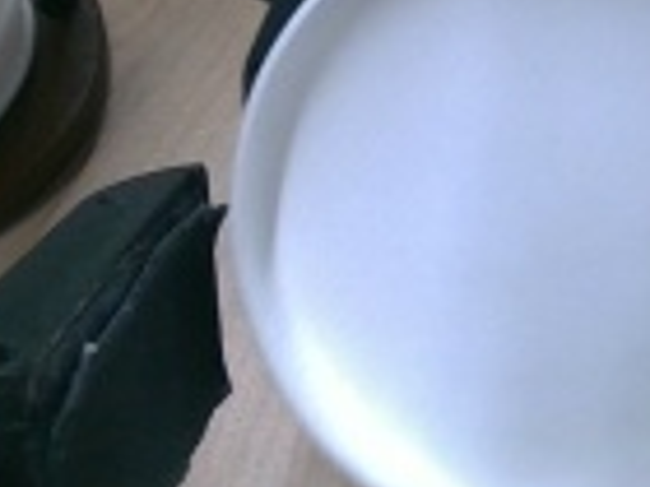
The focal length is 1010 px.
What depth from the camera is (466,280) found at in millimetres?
79

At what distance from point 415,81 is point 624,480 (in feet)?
0.14

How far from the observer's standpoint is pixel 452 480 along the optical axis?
9.3 centimetres

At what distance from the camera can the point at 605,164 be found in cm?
7.4

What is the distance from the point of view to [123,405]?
0.08 meters

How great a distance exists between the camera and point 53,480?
0.07 meters

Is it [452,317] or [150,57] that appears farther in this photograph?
[150,57]

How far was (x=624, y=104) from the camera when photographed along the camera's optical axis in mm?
73

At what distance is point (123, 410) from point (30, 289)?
12 mm

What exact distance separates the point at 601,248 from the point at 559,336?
0.64 inches

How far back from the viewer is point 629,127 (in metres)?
0.07

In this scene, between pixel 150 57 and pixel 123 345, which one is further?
pixel 150 57

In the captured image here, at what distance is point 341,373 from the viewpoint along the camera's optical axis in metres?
0.08

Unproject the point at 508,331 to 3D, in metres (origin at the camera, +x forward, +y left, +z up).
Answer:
(0.091, -0.017, -0.008)

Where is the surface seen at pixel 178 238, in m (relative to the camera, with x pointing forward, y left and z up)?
(0.091, 0.012, 0.001)

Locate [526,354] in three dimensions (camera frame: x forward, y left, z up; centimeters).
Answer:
(9.1, -1.8, -1.0)

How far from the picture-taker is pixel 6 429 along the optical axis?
0.07 metres

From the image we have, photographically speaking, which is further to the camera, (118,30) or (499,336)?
(118,30)

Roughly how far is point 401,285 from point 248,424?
12.7 cm
